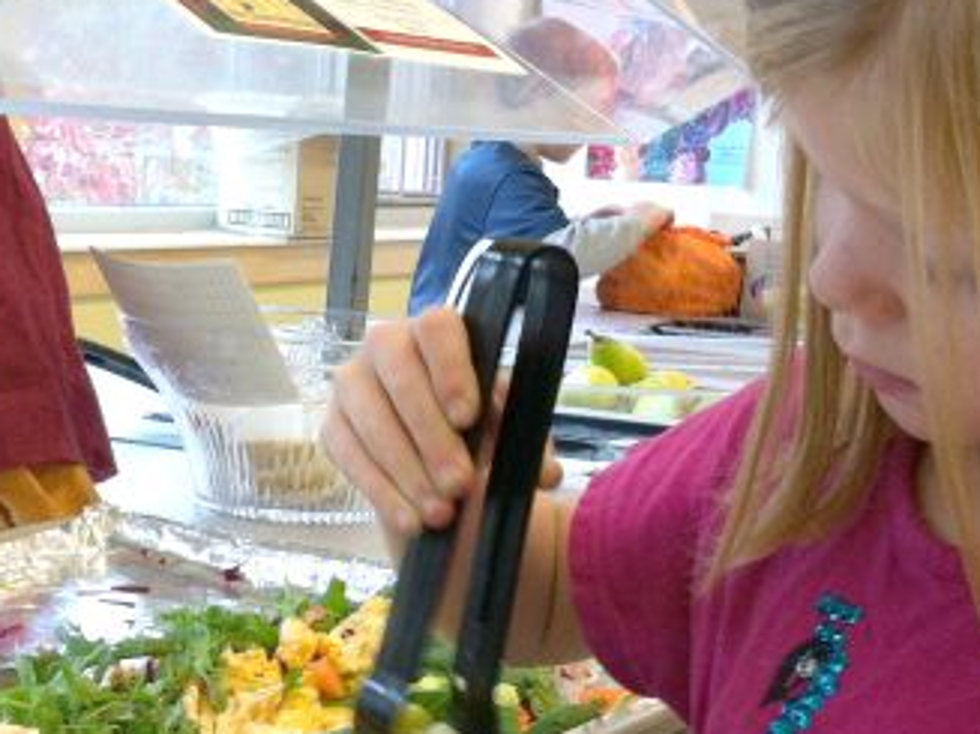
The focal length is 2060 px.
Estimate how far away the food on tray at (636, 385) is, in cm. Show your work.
Edges: (586, 339), (704, 404)
Actual span ≈ 16.5 cm
Span in pixels = √((704 − 586)² + (404 − 339)²) = 135 px
Depth = focal length × actual span / span in pixels = 2060 × 16.5 / 135 = 251.8 cm
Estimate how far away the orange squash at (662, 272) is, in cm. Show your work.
Edges: (599, 277), (745, 291)
Actual span ≈ 26.4 cm
Span in pixels = √((745 − 599)² + (291 − 277)²) = 147 px
Depth = focal length × actual span / span in pixels = 2060 × 26.4 / 147 = 370.0 cm
